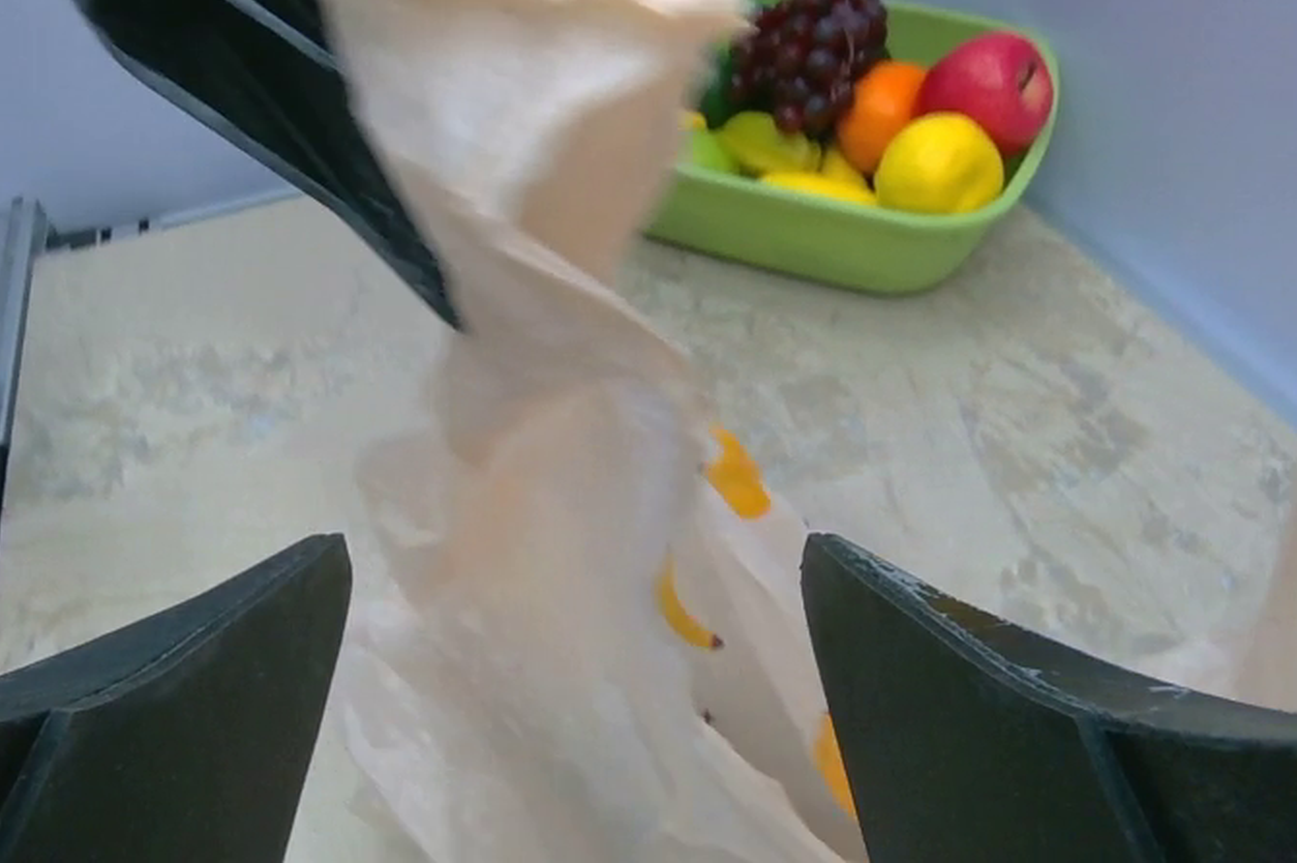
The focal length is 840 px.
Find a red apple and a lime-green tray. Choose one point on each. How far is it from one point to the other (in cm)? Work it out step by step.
Red apple: at (988, 84), depth ≈ 49.9 cm
Lime-green tray: at (844, 244), depth ≈ 51.6 cm
Difference in the image plane ≈ 12.4 cm
Depth difference = 51.6 - 49.9 = 1.7 cm
Total distance = sqrt(difference in the image plane^2 + depth difference^2) = sqrt(12.4^2 + 1.7^2) = 12.5 cm
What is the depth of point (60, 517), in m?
0.47
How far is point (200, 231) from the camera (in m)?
0.64
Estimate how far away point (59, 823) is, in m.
0.07
